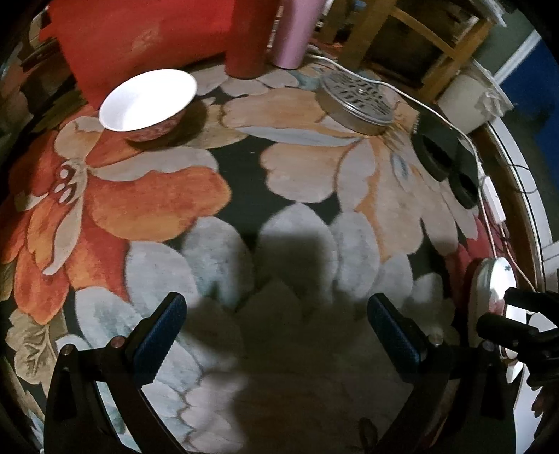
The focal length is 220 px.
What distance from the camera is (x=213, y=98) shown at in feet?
0.826

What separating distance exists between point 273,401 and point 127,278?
17.0 centimetres

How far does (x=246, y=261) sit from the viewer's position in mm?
189

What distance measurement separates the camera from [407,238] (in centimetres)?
24.7

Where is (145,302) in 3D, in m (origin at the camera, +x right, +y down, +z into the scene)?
(-0.115, 0.064, 0.154)

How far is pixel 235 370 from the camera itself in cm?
15.3

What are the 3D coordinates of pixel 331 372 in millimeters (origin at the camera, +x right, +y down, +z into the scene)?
(50, 138, 170)

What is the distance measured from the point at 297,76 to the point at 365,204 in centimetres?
25.9

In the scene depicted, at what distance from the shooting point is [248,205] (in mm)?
208

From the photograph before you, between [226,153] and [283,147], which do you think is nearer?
[226,153]

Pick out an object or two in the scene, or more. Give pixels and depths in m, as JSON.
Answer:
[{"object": "white bowl", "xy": [149, 102], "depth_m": 0.199}]

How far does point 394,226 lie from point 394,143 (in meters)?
0.164

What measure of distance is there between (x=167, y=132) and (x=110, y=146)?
7.7cm

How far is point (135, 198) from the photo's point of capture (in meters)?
0.181

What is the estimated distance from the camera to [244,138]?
23.7 centimetres

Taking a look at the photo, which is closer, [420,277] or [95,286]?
[95,286]

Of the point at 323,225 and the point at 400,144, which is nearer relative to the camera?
the point at 323,225

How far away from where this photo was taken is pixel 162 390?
12.8 cm
